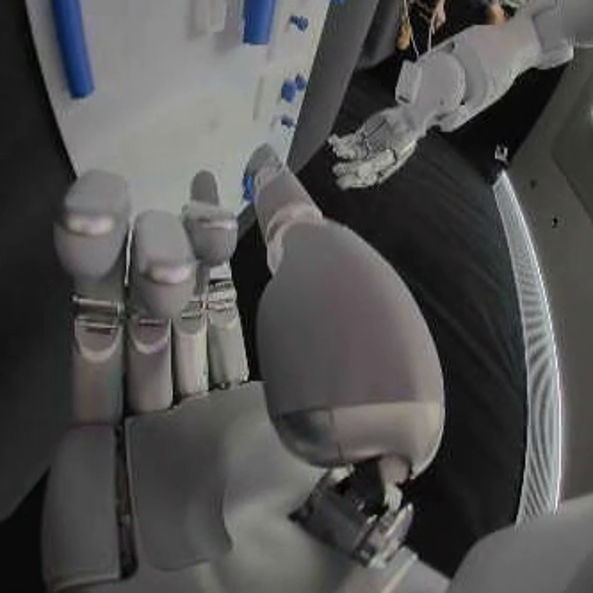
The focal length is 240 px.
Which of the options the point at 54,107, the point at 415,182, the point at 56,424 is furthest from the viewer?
the point at 415,182

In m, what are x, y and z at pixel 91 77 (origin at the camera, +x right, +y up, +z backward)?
(-0.103, 0.088, -0.070)

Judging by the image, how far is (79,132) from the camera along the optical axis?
89 millimetres

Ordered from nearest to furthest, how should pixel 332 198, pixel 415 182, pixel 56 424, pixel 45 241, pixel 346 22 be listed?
pixel 45 241 < pixel 56 424 < pixel 346 22 < pixel 332 198 < pixel 415 182

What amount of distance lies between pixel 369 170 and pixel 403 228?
101.9 centimetres

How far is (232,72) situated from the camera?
18.1 cm

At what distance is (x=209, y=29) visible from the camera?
122mm

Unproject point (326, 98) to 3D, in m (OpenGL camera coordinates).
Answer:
(0.093, 0.395, -0.526)

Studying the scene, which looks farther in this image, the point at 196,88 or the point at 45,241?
the point at 196,88

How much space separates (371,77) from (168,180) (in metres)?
2.921

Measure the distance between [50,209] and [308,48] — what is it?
1.224ft

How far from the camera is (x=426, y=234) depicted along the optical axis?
4.277 feet

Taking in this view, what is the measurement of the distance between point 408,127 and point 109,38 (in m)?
0.404

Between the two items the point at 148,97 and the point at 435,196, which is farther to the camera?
the point at 435,196

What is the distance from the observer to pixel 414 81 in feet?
0.911

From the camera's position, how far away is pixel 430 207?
144.5cm

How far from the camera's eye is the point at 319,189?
3.718 ft

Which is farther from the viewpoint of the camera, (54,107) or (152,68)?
(152,68)

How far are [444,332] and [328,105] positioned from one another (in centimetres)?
96.0

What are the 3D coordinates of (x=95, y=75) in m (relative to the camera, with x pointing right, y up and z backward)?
(-0.112, 0.098, -0.078)

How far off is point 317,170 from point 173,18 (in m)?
1.173

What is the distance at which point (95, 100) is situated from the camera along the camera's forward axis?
3.42 inches

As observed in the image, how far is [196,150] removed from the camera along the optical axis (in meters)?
0.202
